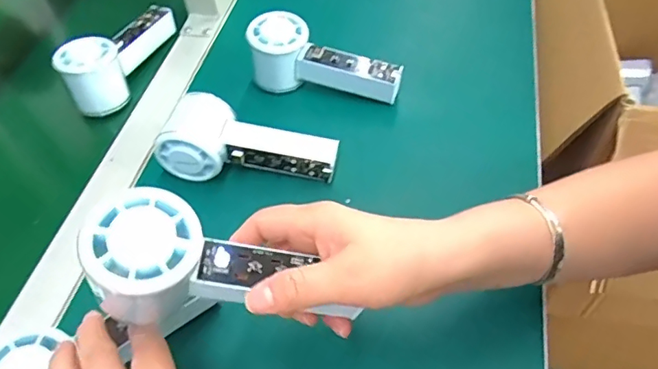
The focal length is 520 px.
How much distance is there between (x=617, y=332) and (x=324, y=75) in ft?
2.000

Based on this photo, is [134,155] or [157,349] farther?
[134,155]

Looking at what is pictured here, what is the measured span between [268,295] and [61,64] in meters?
0.344

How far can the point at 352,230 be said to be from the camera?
28.3 centimetres

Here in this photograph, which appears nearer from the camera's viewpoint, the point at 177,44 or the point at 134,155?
the point at 134,155

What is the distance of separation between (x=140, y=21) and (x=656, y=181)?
503 mm

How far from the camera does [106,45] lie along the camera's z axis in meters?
0.501

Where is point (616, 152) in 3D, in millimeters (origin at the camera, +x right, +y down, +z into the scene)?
(257, -29, 466)

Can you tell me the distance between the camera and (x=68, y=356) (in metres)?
0.289

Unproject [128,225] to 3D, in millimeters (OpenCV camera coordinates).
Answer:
(-100, 21, 261)

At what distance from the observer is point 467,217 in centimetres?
30.7

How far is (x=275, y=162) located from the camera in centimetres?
44.6

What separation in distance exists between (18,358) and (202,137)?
207mm

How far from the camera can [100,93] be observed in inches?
19.82

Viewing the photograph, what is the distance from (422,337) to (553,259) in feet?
0.353

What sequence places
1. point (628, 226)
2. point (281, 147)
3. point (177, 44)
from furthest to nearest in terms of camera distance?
point (177, 44) → point (281, 147) → point (628, 226)

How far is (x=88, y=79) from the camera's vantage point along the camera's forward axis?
489 mm

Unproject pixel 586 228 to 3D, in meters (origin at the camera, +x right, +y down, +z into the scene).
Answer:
(0.168, 0.029, 0.338)

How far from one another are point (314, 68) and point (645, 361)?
0.739 meters

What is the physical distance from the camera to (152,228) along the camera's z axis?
10.38 inches

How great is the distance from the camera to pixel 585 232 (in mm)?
340

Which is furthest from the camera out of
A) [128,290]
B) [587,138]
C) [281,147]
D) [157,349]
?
[587,138]

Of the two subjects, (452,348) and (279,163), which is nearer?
(452,348)
